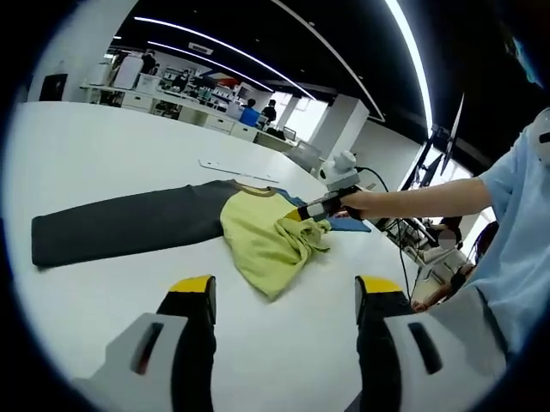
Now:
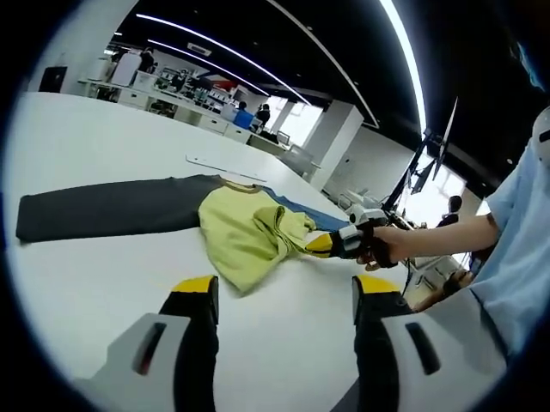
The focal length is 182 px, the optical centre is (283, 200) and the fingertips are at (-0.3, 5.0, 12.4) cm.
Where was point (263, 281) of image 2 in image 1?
[289, 287]
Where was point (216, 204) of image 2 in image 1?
[236, 212]
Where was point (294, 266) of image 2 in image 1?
[315, 269]
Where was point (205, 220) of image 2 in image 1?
[228, 229]
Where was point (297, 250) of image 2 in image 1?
[316, 252]
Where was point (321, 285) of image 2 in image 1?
[341, 286]
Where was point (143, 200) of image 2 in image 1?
[164, 212]
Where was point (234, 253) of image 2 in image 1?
[259, 261]
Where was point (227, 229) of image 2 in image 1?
[250, 237]
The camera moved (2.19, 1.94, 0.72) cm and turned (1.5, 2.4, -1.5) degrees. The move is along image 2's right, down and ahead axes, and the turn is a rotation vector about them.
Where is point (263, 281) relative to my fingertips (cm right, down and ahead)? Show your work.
In image 1: (289, 287)
Lens distortion: too large to triangulate
Depth ~ 22.7 cm
Right of the camera ~ -2.7 cm
Down from the camera ~ 10.9 cm
From the fingertips = (right, down, depth) - fingertips = (-2.7, 10.9, 22.7) - (-0.3, 5.0, 12.4) = (-2.4, 5.9, 10.3) cm
Between the fingers? no
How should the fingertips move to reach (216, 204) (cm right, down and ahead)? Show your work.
In image 1: (236, 212)
Lens distortion: too large to triangulate
Depth ~ 32.4 cm
Right of the camera ~ -12.7 cm
Down from the camera ~ 0.7 cm
From the fingertips = (right, down, depth) - fingertips = (-12.7, 0.7, 32.4) - (-0.3, 5.0, 12.4) = (-12.4, -4.3, 20.0) cm
Between the fingers? no
